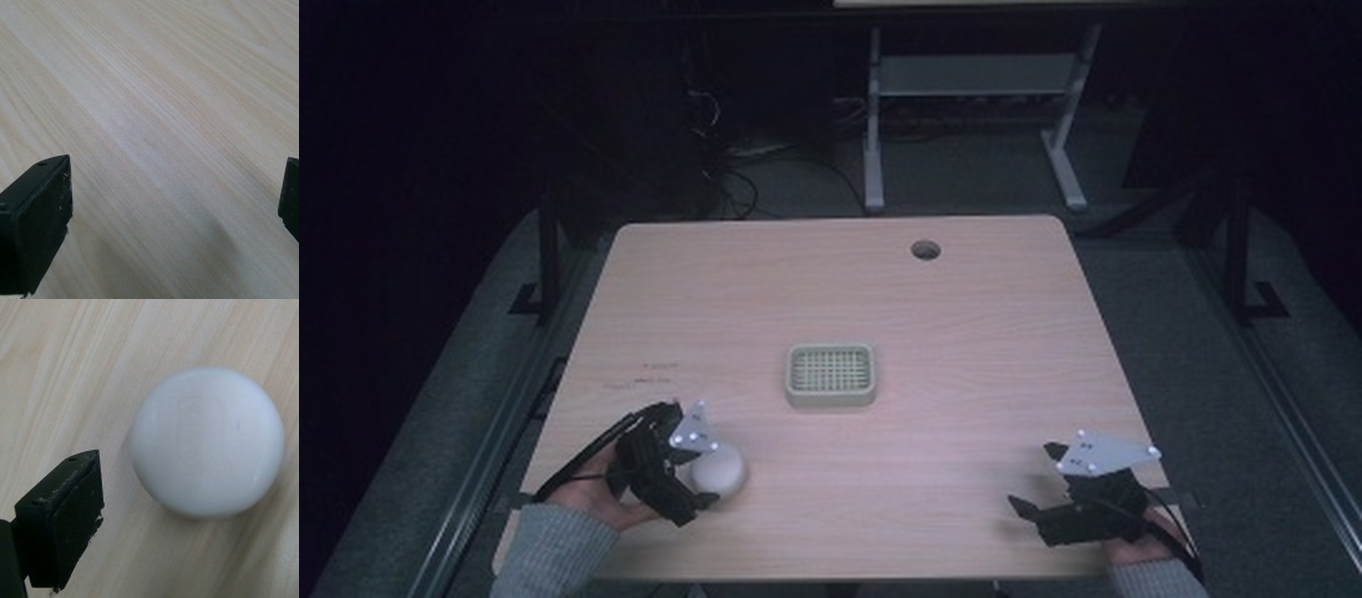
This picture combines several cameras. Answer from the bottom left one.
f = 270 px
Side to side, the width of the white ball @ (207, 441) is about 6.1 cm.
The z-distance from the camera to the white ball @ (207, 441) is 10.6 cm.
